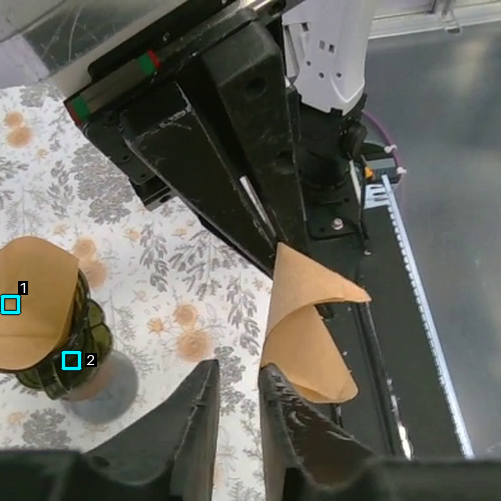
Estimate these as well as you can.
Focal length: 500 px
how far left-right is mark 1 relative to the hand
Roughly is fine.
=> 20 centimeters to the left
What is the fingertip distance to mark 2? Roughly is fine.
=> approximately 29 centimeters
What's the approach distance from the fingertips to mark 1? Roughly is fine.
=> approximately 19 centimeters
